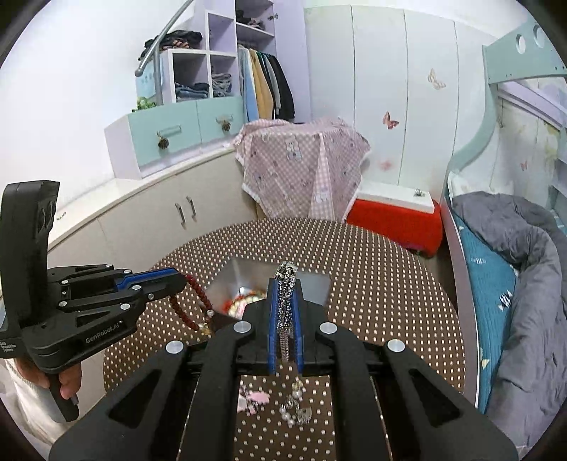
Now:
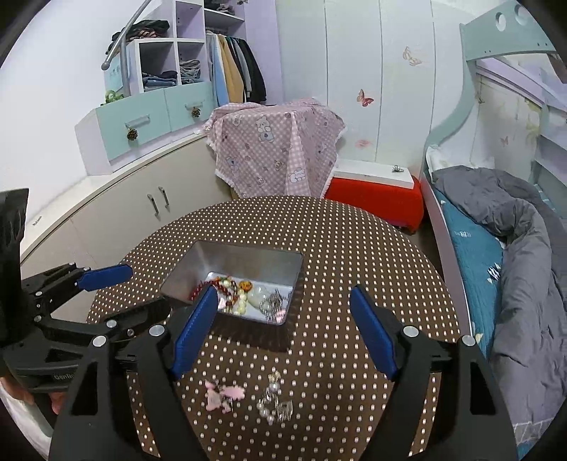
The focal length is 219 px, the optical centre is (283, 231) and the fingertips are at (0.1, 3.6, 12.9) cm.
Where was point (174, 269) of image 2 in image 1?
[211, 282]
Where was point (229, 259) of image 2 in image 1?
[261, 277]
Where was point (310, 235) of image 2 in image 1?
[336, 259]
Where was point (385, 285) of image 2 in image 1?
[400, 309]
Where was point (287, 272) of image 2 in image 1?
[315, 293]
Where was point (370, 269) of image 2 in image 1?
[388, 294]
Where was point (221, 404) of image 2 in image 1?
[247, 407]
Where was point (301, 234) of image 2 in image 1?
[328, 258]
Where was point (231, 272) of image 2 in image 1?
[262, 289]
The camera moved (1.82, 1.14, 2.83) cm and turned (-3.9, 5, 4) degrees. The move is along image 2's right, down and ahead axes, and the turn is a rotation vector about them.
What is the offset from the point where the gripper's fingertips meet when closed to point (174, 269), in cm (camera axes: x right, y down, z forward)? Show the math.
In image 1: (211, 282)
Lens distortion: too large to triangulate
Depth by eye: about 22.8 cm
Right of the camera: about -12.6 cm
Down from the camera: about 4.4 cm
From the fingertips = (right, down, depth) - fingertips = (-12.6, 4.4, 22.8) - (0.1, 3.6, 12.9) = (-12.7, 0.8, 9.9) cm
If I closed now, would that point be between the fingertips? no
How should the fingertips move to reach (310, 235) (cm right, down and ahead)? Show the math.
In image 1: (336, 259)
Lens distortion: small
Without the rotation = (336, 259) rotated by (3.9, -5, -4) degrees = (317, 241)
Disparity in x = 317 - 310 = 7 px, too small to triangulate
Depth by eye: about 36.4 cm
Right of the camera: about 4.6 cm
Down from the camera: about 0.8 cm
From the fingertips = (right, down, depth) - fingertips = (4.6, 0.8, 36.4) - (0.1, 3.6, 12.9) = (4.5, -2.8, 23.5) cm
If I closed now, would that point be between the fingertips? no
